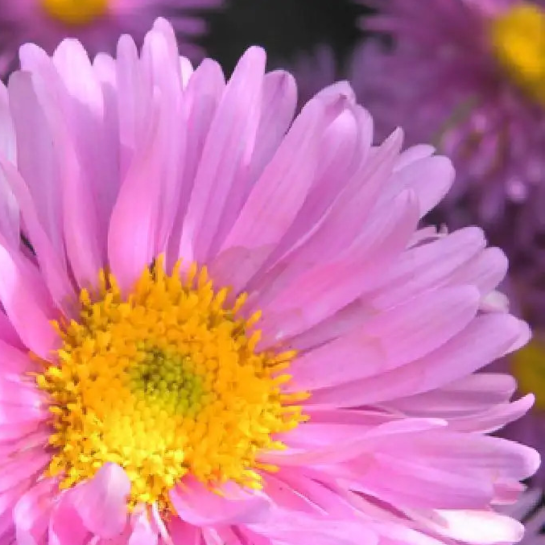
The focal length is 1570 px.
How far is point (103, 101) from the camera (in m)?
0.09
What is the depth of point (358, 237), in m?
0.09
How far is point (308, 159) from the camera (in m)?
0.09
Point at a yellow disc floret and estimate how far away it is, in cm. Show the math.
Location: (165, 386)
Edges: (37, 381), (305, 396)
Span in pixels = √((305 - 37)² + (396 - 381)²) = 268 px
True span ≈ 1.7 cm
Distance from the camera = focal length × true span / span in pixels = 1570 × 1.7 / 268 = 10.0 cm
